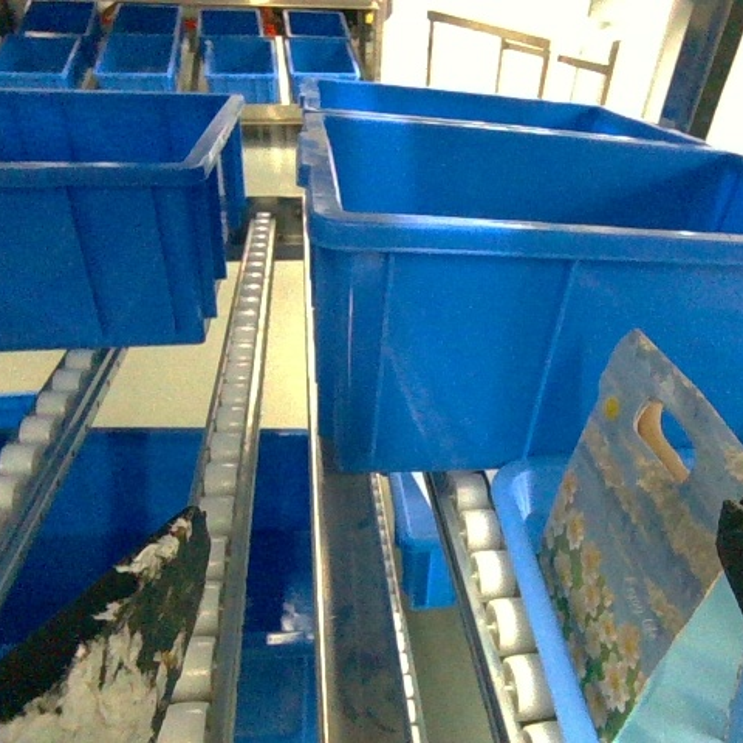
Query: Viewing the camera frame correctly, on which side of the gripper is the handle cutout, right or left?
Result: Right
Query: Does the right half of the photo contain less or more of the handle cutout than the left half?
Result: More
